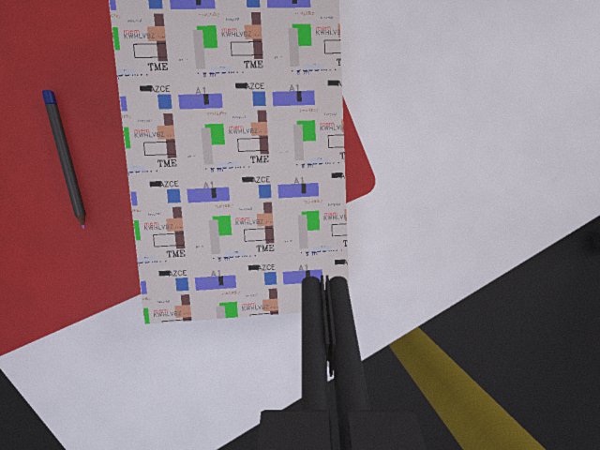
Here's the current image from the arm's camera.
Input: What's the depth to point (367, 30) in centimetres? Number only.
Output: 25.3
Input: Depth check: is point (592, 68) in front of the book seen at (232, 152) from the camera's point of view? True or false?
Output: false
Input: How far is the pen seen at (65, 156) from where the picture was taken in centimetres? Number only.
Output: 24.1
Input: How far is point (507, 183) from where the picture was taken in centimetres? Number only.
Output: 27.5
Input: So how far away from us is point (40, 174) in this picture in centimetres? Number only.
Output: 24.8
